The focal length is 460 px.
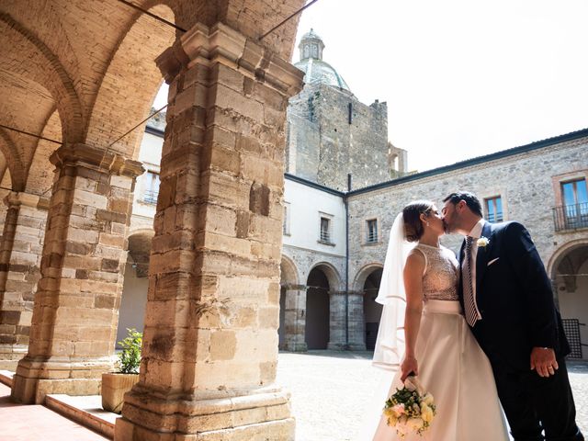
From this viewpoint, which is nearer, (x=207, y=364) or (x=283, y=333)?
(x=207, y=364)

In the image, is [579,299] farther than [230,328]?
Yes

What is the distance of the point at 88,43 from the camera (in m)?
6.00

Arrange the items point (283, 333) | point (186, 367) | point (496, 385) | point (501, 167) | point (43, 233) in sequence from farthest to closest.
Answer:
point (283, 333), point (501, 167), point (43, 233), point (186, 367), point (496, 385)

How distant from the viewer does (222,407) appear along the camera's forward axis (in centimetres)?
302

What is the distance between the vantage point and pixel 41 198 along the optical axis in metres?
8.77

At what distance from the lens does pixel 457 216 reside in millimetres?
2732

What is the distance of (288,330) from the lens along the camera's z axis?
19.0 metres

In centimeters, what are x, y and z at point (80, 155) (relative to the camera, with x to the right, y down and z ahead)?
(-291, -88, 623)

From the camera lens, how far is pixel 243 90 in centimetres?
373

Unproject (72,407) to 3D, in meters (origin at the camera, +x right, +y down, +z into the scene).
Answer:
(-2.31, 1.94, 4.76)

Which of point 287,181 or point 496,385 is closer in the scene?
point 496,385

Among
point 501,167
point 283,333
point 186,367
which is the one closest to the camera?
point 186,367

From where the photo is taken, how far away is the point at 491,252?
2.51m

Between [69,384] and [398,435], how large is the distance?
4.66m

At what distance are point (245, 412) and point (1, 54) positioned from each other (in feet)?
21.0

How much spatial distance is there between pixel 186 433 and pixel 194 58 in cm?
273

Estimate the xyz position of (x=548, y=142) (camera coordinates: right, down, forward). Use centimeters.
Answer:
(852, -259, 1530)

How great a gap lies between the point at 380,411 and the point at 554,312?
114 cm

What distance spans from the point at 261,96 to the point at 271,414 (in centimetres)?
252

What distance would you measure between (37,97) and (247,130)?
5.88 m

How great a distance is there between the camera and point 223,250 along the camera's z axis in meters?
3.33

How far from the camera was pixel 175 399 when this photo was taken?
2963 millimetres
